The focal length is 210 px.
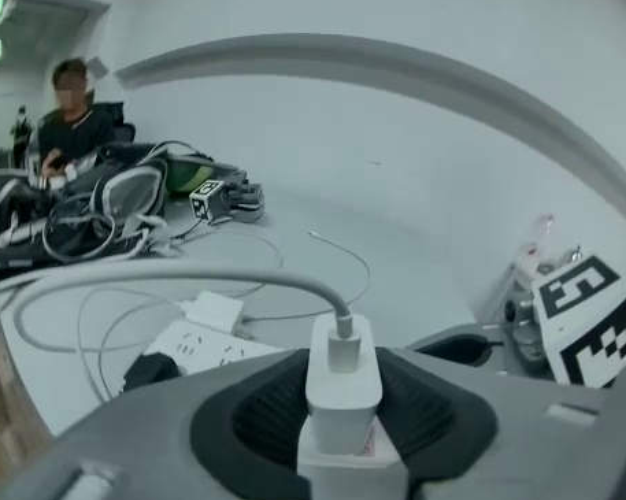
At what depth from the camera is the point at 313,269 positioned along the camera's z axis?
39.1 cm

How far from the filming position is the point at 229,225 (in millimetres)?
502

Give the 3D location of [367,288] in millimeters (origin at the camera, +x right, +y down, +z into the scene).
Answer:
(100, 71, 367)

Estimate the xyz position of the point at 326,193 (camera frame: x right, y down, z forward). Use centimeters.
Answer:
(6.7, -29.1, 104.6)

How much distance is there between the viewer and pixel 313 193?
1.07m

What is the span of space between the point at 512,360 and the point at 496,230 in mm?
1043

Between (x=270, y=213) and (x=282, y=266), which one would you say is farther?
(x=270, y=213)

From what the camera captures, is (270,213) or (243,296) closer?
(243,296)

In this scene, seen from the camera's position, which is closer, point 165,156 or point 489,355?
point 489,355

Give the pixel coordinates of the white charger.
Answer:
(343, 381)

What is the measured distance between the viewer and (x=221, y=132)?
114.7 cm

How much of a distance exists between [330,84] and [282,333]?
110.3cm

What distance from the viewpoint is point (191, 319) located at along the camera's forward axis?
191mm

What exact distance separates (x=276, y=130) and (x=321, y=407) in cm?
120.0

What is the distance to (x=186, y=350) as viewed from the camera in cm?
15.8

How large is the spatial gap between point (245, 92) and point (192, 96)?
472 mm

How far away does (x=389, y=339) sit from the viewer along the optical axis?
0.26 m

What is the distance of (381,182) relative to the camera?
93.1 centimetres
